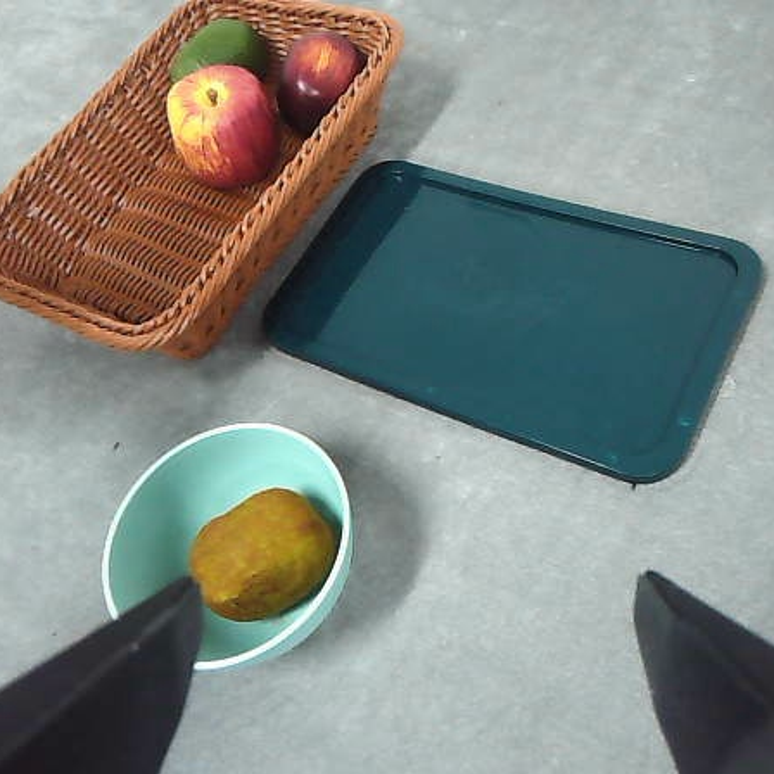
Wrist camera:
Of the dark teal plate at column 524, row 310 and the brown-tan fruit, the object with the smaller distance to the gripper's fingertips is the brown-tan fruit.
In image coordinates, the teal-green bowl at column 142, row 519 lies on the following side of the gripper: left.
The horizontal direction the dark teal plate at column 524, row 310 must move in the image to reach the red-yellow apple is left.
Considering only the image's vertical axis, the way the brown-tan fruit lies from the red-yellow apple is down.
